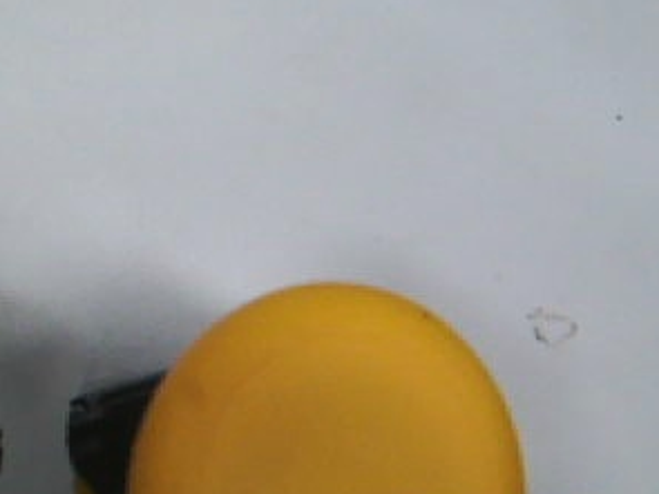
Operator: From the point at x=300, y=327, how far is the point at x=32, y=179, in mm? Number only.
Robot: 83
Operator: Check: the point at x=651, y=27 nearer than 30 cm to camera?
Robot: Yes
